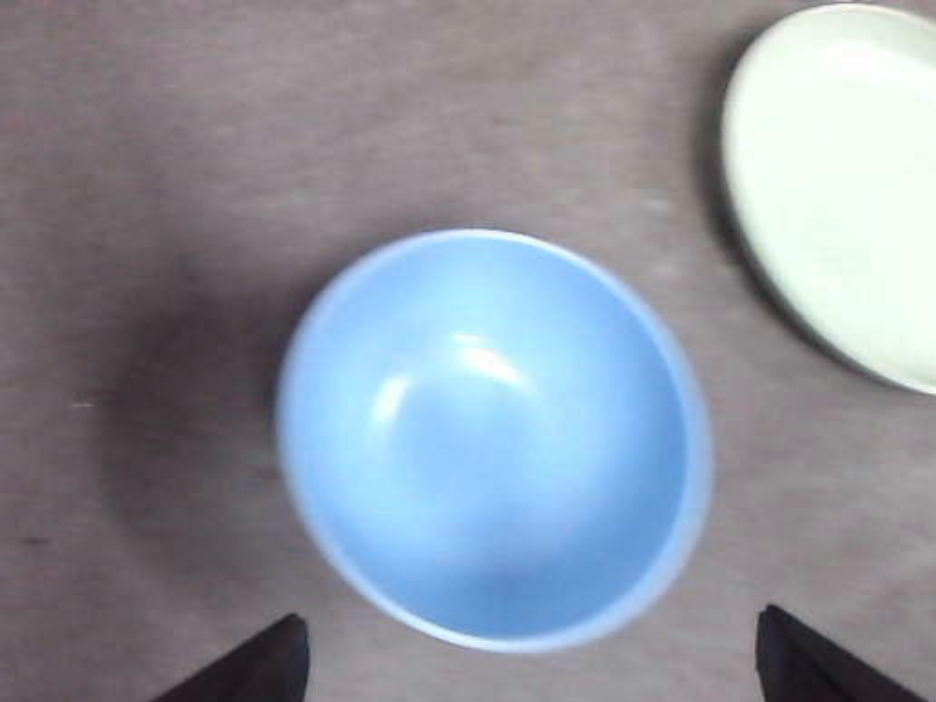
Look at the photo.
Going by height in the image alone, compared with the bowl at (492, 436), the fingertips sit lower.
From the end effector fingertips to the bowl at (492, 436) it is 7 in.
